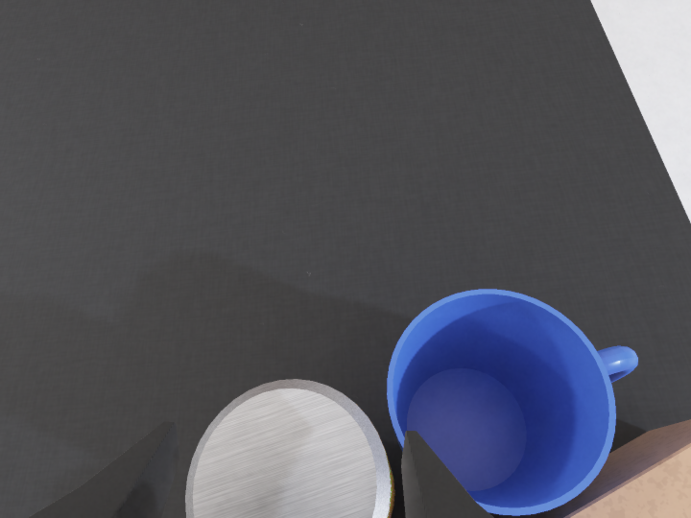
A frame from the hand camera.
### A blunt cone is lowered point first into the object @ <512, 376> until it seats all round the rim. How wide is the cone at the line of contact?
About 8 centimetres.

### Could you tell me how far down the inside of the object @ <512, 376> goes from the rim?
About 10 centimetres.

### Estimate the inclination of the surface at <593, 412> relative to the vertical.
About 1 degree.

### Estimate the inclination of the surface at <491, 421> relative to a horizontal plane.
About 0 degrees.

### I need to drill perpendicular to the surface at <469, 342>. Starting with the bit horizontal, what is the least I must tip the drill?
About 5 degrees.

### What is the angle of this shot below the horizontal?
About 63 degrees.

